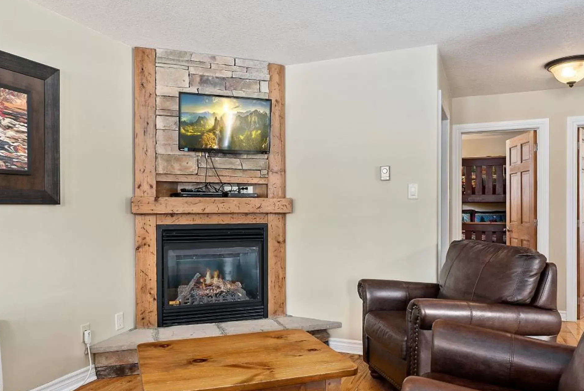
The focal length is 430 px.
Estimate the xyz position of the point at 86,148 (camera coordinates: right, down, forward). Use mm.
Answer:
(-1396, -315, 2884)

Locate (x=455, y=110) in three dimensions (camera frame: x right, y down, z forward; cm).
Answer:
(177, -91, 477)

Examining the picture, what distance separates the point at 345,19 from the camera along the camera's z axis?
2.86m

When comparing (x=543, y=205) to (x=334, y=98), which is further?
(x=543, y=205)

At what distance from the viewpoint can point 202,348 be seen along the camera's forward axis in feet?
6.63

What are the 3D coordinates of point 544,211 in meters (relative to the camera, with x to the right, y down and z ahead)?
(2.57, 0.17, 4.45)

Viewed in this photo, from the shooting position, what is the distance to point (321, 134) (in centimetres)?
362

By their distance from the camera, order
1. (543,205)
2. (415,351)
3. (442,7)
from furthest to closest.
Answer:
(543,205) → (442,7) → (415,351)

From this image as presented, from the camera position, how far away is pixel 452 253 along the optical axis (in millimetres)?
3002

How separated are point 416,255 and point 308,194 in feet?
3.28

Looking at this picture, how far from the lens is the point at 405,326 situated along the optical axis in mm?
2416

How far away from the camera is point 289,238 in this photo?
3.67 m

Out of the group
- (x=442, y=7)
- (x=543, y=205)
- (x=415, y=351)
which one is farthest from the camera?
(x=543, y=205)

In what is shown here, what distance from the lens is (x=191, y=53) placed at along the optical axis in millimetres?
3417

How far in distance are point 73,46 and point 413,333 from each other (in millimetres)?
2741

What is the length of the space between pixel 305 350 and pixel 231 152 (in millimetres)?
1905

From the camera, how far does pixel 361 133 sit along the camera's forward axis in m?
3.51

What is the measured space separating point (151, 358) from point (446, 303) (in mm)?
1483

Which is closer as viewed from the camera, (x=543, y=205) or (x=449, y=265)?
(x=449, y=265)

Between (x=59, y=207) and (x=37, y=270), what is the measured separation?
1.35 feet

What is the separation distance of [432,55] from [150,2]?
6.67ft

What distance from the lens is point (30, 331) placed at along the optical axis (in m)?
2.44

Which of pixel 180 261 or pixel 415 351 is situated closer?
pixel 415 351
